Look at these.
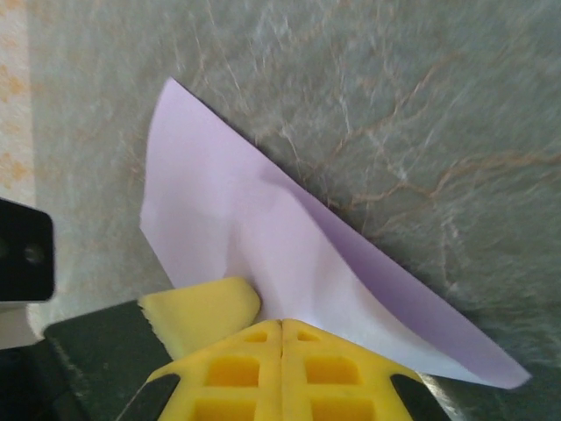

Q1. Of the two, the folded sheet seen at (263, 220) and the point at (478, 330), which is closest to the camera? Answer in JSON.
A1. {"value": "point at (478, 330)"}

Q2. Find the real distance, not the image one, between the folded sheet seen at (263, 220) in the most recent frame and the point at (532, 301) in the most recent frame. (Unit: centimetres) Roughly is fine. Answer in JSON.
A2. {"value_cm": 9}

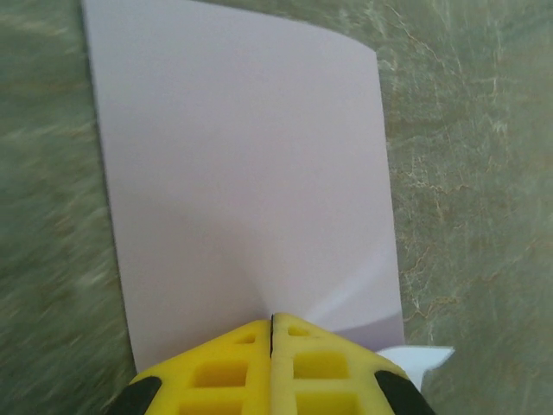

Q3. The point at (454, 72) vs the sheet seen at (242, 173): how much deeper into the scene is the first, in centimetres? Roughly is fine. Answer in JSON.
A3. {"value_cm": 9}

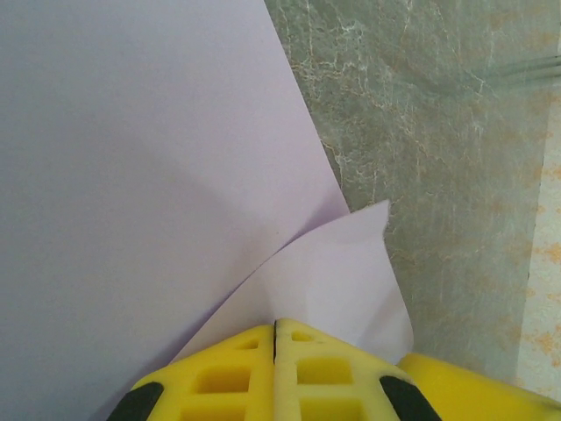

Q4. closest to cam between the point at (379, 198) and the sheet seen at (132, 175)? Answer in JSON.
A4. {"value": "sheet seen at (132, 175)"}

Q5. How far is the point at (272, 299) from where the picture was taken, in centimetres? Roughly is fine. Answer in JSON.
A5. {"value_cm": 10}

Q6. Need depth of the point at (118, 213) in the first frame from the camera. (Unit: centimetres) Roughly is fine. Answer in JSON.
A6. {"value_cm": 26}

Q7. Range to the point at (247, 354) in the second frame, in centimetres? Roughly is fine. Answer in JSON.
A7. {"value_cm": 7}

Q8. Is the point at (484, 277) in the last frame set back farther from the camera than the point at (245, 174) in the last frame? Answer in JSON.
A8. {"value": true}

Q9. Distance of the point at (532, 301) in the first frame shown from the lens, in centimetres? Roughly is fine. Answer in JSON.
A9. {"value_cm": 7}

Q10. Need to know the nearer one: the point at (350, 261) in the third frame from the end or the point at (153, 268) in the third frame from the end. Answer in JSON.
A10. {"value": "point at (350, 261) in the third frame from the end"}

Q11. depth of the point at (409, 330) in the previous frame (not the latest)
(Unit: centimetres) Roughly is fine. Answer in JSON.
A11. {"value_cm": 14}

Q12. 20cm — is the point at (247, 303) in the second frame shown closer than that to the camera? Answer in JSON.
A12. {"value": true}

